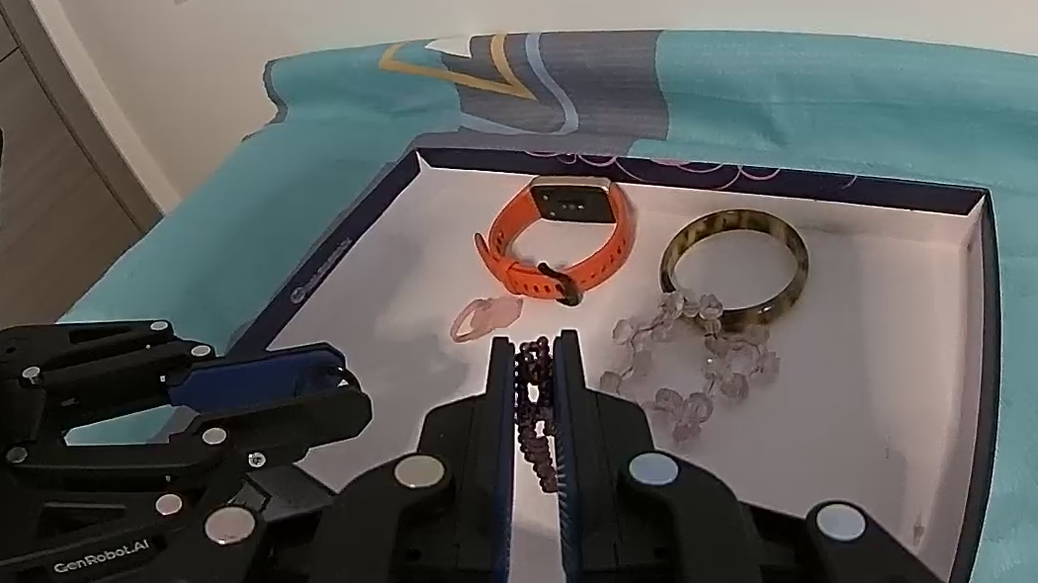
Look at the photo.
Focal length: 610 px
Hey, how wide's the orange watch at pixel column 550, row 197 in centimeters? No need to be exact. 7 centimeters
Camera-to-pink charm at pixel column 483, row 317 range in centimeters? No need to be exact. 26 centimeters
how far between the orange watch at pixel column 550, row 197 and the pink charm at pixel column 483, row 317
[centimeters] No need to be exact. 7 centimeters
